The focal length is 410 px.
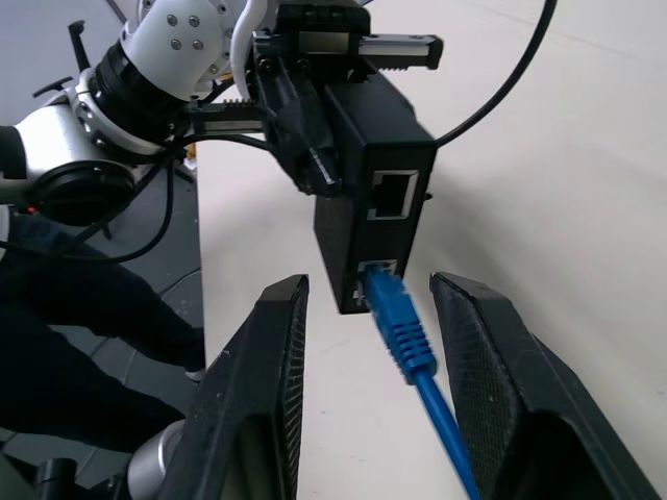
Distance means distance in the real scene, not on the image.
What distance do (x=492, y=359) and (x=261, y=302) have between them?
42mm

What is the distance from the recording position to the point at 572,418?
0.06 metres

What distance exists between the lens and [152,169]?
280 millimetres

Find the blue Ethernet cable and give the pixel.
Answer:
[402,323]

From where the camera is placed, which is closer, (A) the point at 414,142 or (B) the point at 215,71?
(A) the point at 414,142

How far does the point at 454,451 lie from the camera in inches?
3.04

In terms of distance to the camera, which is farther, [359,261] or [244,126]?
[244,126]

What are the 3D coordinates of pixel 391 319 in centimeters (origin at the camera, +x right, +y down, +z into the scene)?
(1.6, 1.8, 10.4)

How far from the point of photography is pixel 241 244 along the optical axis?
34.7 centimetres

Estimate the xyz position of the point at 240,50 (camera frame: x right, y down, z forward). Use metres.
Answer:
(-0.036, -0.081, 0.166)

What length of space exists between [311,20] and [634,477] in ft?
0.47

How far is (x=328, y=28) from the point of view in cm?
14.0

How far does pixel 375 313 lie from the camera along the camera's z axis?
4.48 inches

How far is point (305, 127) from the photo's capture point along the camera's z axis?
0.12m

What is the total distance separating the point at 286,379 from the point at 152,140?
0.23m

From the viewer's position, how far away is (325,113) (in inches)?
4.78

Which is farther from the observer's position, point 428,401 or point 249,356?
point 428,401

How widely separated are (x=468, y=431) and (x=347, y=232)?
61mm
